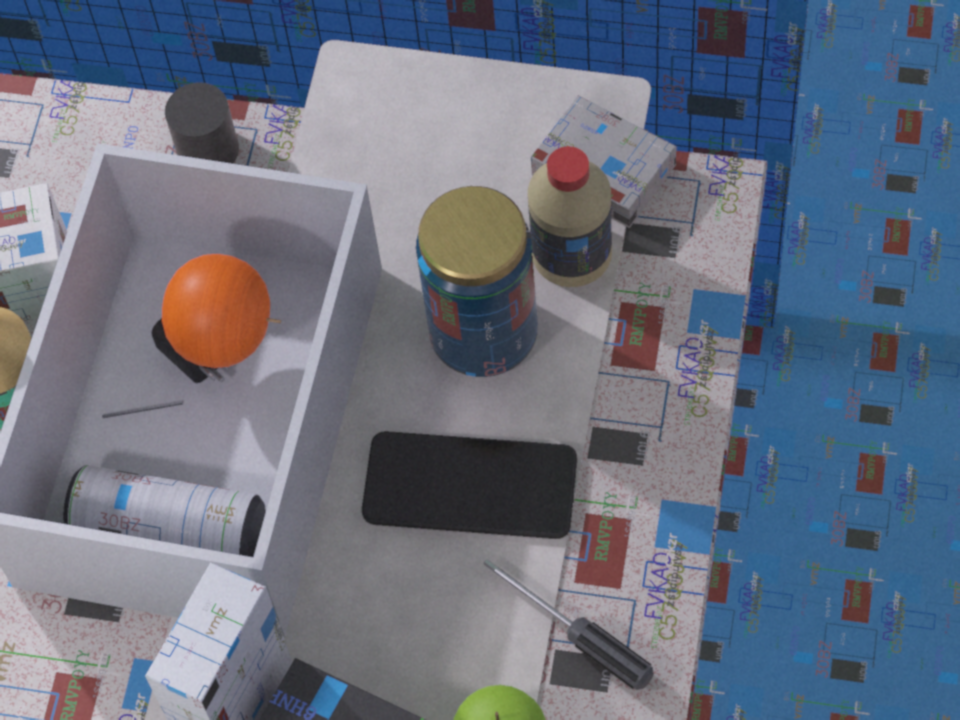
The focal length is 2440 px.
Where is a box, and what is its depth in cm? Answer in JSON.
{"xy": [614, 154], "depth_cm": 183.9}
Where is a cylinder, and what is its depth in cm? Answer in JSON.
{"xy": [202, 123], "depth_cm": 184.1}
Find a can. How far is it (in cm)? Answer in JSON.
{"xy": [164, 510], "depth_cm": 169.2}
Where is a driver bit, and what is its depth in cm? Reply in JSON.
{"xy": [142, 409], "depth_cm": 178.6}
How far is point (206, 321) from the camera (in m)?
1.697
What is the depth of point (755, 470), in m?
2.674
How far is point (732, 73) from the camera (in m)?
2.328
